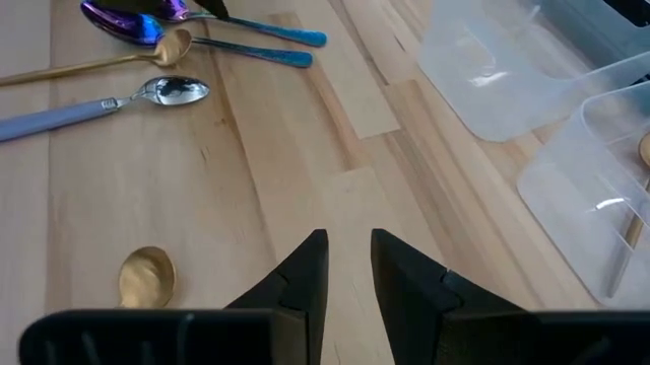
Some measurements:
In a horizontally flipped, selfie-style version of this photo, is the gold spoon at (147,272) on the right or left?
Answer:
right
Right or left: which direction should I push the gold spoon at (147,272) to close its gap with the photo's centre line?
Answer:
right
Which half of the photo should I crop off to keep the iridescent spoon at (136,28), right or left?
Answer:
right
